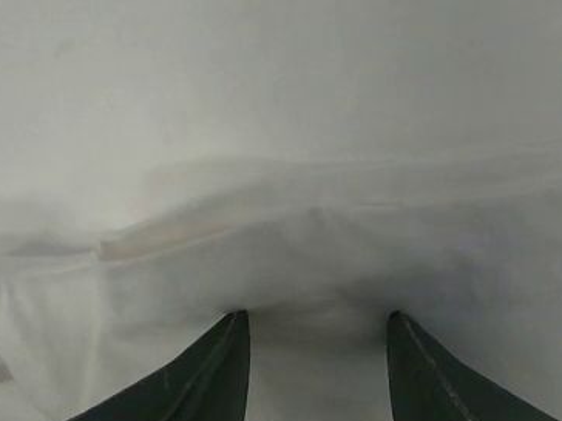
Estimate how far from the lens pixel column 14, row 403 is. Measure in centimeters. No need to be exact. It's roughly 20cm from the lens.
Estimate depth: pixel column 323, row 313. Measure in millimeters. Estimated at 156mm.
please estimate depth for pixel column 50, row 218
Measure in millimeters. About 179mm from the camera.
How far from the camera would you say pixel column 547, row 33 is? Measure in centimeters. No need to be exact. Around 12cm.
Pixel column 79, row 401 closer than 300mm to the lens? yes
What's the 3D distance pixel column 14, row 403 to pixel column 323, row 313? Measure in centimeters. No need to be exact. Best guess: 11cm.
